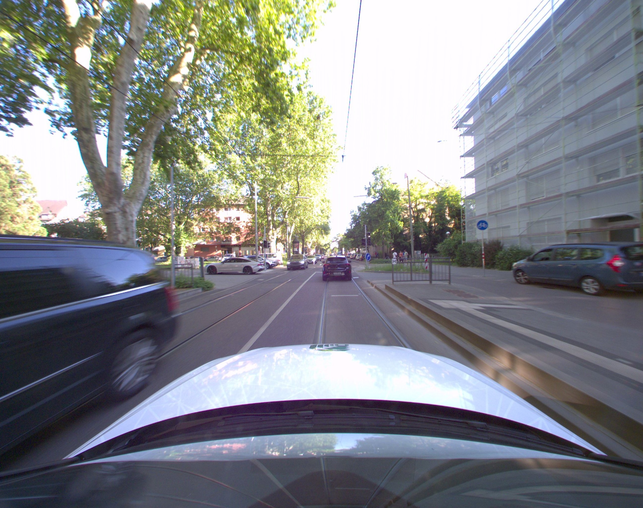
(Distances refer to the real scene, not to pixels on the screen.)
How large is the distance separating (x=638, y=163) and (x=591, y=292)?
22.2 ft

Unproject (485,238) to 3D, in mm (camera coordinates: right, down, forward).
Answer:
(12824, -1163, 19331)

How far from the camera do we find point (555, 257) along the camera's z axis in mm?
8963

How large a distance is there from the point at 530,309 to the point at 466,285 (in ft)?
14.7

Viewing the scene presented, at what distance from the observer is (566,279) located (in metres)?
8.43

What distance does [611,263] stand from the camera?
7.03 metres

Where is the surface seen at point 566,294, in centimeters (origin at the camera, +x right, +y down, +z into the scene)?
(741, 128, 740)

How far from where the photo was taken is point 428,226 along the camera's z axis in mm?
41794

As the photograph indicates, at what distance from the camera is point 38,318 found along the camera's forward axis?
1.81m

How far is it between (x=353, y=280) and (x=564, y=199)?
12065 mm

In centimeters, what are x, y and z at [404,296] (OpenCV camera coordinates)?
(223, 124, 683)

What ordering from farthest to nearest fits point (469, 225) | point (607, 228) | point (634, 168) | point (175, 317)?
point (469, 225), point (607, 228), point (634, 168), point (175, 317)

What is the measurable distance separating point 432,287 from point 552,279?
16.3ft

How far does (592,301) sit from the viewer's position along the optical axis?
6.28m

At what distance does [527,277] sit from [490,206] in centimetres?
1224

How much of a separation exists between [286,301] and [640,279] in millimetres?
10379

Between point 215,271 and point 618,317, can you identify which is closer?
point 618,317

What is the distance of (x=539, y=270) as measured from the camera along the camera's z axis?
31.3 feet

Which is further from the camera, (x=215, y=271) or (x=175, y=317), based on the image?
(x=215, y=271)

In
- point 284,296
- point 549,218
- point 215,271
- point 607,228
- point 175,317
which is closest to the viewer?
point 175,317

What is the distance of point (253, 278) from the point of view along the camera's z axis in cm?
1671

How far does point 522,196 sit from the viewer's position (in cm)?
1566

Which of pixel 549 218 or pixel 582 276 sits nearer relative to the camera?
pixel 582 276
